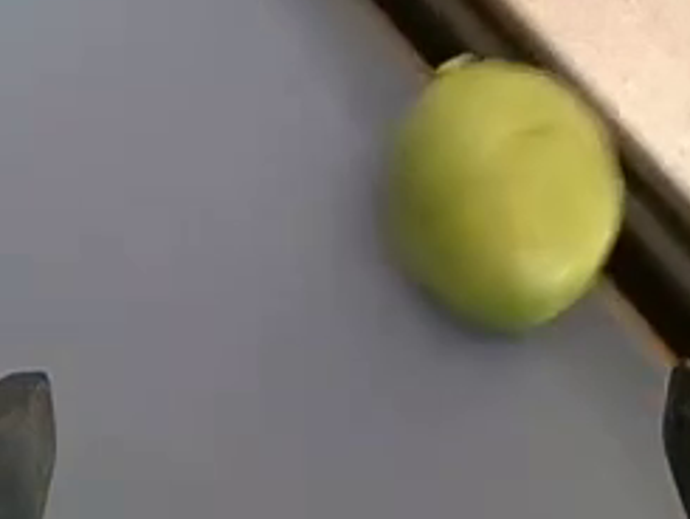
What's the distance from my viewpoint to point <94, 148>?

223 mm

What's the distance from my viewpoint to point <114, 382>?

197 mm

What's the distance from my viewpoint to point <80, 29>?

240 mm

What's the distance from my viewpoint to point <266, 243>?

220 mm

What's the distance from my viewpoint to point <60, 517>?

181 mm

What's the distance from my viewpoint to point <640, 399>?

219 mm

